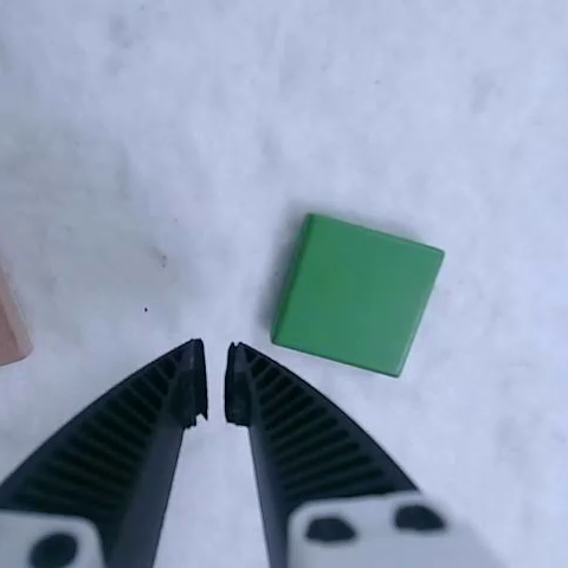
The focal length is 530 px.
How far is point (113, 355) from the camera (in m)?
0.150
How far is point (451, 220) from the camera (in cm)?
14.1
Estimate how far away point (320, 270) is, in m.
0.137
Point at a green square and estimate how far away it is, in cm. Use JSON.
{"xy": [357, 292], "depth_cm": 13.8}
